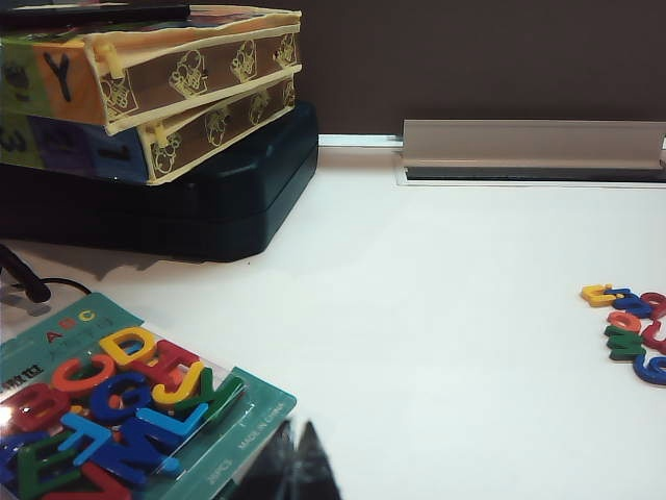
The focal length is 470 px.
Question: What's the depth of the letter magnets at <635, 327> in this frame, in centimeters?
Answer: 35.1 cm

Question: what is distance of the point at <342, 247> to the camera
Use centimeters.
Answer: 46.3 cm

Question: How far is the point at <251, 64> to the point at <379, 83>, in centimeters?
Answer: 27.3 cm

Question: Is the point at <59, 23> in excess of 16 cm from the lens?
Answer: Yep

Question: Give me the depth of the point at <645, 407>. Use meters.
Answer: 0.294 m

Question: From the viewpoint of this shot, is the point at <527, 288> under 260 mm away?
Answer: Nope

